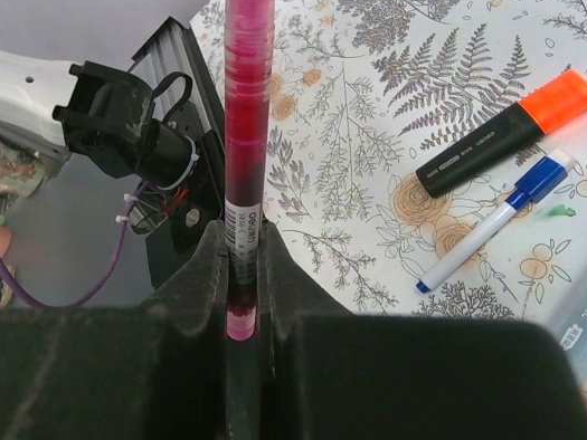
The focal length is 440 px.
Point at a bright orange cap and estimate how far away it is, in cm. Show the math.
Position in the image: (568, 94)
Endpoints: (548, 83), (572, 118)
Span in pixels = sqrt((572 - 548)^2 + (118 - 83)^2) = 42 px
True span: about 2.5 cm
Depth = focal length * true span / span in pixels = 440 * 2.5 / 42 = 26.2 cm
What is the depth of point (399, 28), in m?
0.37
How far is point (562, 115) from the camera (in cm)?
24.7
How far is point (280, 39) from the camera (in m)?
0.48
